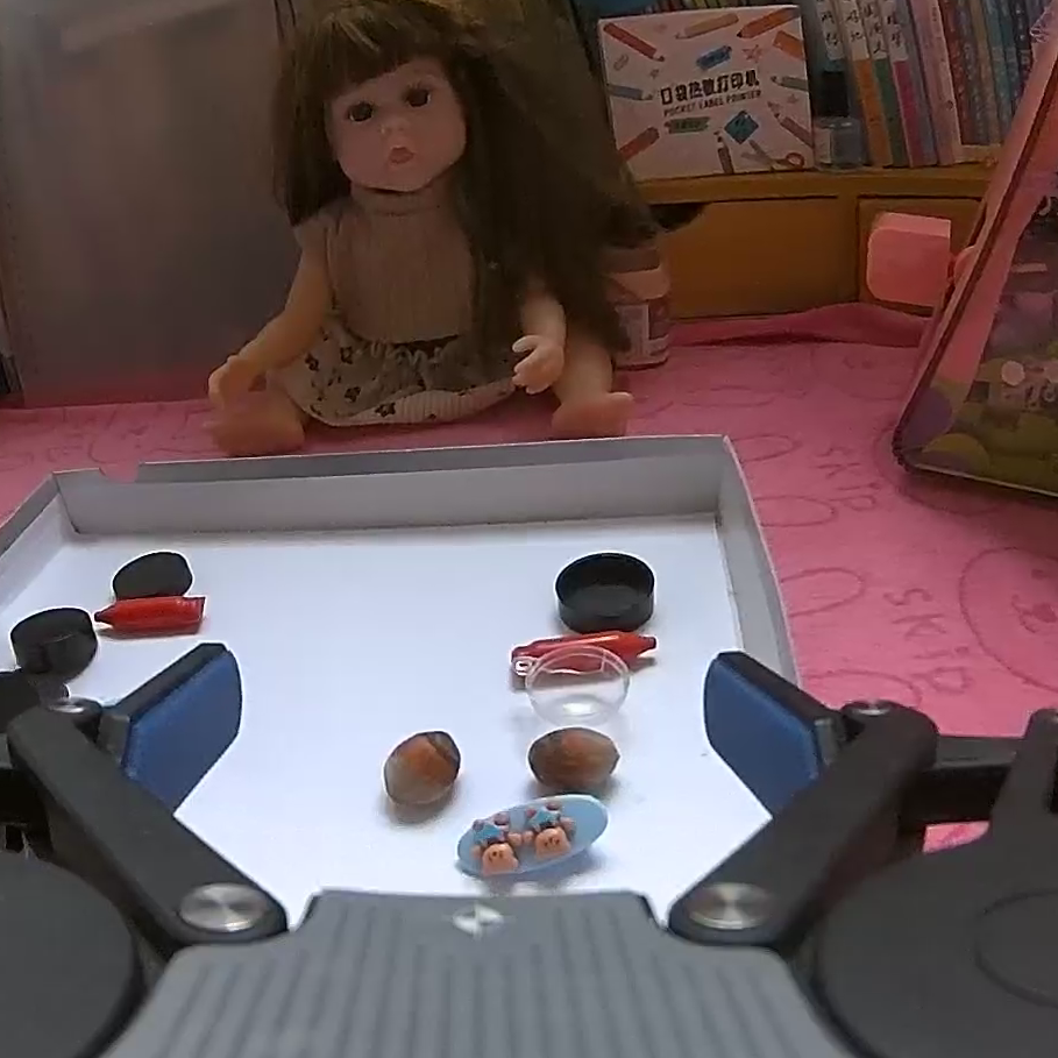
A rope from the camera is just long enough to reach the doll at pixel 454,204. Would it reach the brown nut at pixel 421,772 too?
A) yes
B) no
A
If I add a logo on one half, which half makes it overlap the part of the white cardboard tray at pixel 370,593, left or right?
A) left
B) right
A
